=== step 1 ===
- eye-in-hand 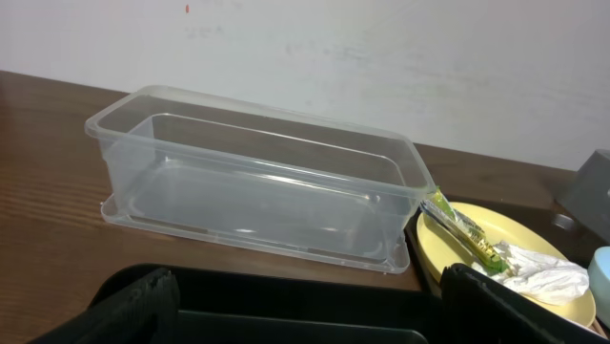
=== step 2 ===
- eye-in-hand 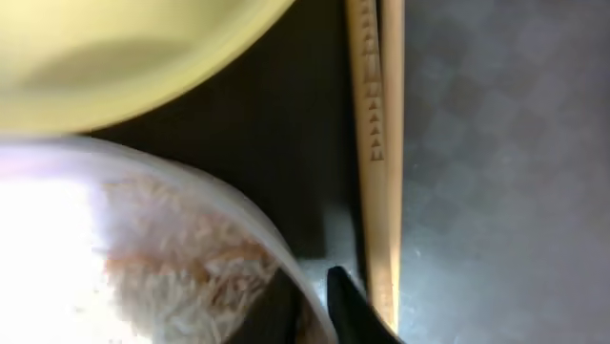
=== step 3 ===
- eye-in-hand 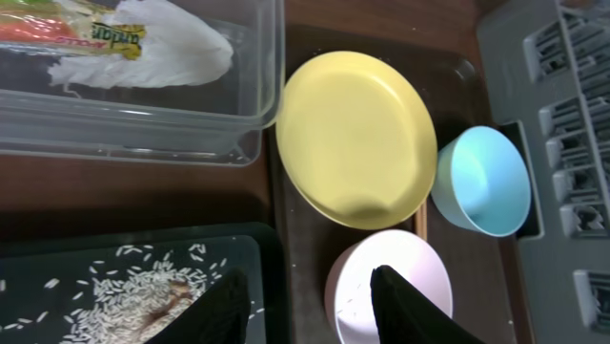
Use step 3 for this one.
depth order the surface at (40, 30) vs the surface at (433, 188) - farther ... the surface at (433, 188)
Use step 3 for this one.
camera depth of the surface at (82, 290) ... 219 mm
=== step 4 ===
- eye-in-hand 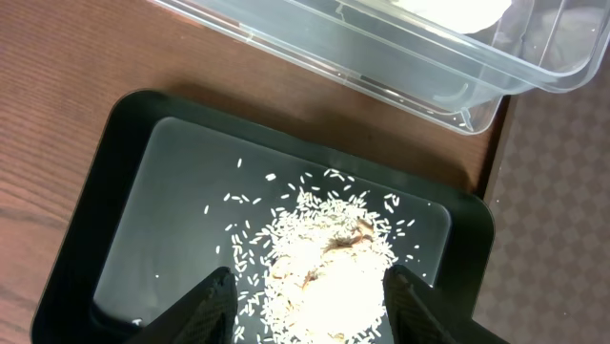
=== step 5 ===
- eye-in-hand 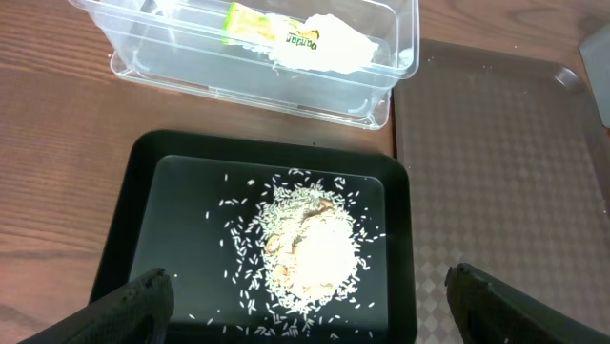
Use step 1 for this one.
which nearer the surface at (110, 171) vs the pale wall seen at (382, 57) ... the surface at (110, 171)
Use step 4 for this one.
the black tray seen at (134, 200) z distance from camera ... 236 mm
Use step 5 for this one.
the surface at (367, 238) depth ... 329 mm
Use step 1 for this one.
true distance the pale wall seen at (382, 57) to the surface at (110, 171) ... 448 mm
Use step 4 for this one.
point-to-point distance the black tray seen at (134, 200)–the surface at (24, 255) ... 92 mm
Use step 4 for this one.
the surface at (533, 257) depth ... 249 mm
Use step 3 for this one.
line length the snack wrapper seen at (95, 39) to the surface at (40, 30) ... 40 mm
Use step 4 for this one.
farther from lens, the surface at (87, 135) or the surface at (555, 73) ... the surface at (87, 135)
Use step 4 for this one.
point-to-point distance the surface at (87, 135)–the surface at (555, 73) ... 310 mm
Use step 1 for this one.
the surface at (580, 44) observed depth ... 530 mm
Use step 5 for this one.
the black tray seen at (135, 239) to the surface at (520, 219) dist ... 423 mm
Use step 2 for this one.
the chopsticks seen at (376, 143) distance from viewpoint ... 89 mm
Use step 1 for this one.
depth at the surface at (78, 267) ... 264 mm
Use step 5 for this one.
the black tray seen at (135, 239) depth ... 290 mm
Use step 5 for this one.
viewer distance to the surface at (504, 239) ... 353 mm
